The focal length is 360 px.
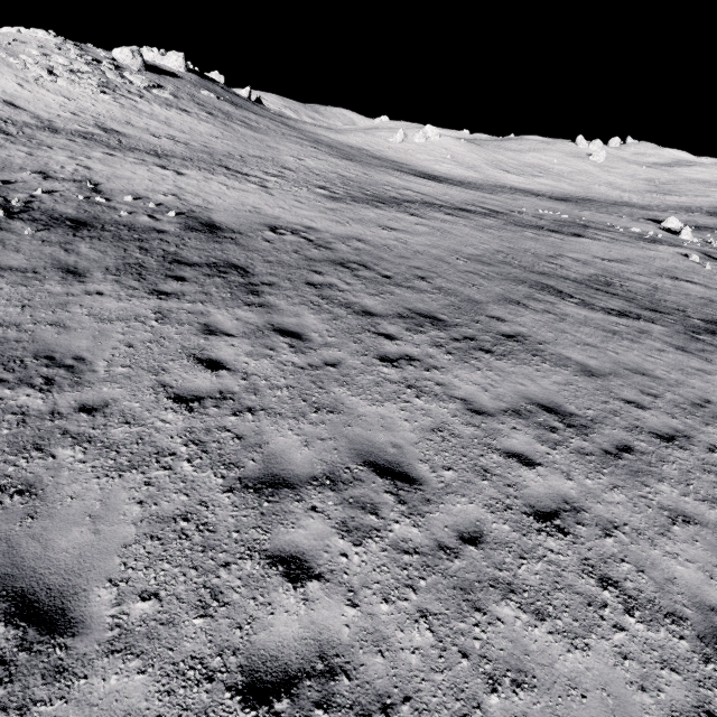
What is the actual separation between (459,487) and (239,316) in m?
6.11

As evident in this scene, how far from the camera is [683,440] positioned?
7.29 m

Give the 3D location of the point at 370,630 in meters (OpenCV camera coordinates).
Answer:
(0.12, 2.79, 3.68)

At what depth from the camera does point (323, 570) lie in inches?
161

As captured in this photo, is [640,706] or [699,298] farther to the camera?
[699,298]

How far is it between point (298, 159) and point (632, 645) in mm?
36082

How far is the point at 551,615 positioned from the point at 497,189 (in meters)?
52.2

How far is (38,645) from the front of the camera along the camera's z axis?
317 cm

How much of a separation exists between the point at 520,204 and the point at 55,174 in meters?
36.5

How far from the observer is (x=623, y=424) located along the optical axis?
743 cm

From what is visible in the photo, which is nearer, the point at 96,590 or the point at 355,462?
the point at 96,590

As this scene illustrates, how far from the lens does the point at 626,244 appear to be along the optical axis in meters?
25.5

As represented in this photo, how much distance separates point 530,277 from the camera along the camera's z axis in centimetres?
1511

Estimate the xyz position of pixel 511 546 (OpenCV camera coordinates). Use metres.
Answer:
(2.01, 2.47, 4.72)

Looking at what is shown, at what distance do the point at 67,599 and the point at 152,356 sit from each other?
417 cm

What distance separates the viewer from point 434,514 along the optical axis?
16.1 feet

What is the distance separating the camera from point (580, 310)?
41.6ft

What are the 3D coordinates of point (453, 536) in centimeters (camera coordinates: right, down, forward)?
(124, 233, 470)

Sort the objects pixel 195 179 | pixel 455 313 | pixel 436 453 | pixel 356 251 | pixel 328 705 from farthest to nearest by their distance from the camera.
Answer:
pixel 195 179 → pixel 356 251 → pixel 455 313 → pixel 436 453 → pixel 328 705

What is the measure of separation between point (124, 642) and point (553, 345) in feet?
34.7

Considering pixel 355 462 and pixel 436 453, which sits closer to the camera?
pixel 355 462

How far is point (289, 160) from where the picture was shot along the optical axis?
30797 millimetres

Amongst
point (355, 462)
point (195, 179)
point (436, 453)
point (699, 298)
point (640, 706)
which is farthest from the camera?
point (195, 179)
